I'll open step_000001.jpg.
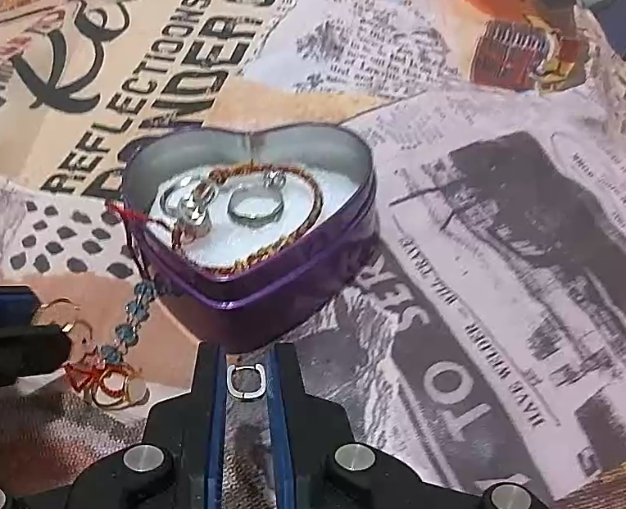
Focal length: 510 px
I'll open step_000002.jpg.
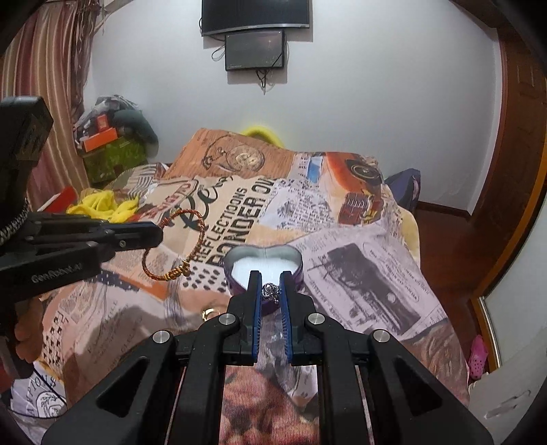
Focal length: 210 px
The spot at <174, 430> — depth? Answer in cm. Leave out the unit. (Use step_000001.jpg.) 8.8
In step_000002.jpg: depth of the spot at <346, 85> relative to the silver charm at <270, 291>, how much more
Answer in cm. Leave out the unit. 95.6
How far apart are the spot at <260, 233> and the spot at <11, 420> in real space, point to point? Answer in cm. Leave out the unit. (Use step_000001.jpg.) 11.2
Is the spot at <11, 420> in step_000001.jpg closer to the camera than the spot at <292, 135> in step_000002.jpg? yep
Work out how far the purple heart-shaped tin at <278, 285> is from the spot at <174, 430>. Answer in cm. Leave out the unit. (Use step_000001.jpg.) 7.6
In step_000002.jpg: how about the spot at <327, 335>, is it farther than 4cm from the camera yep
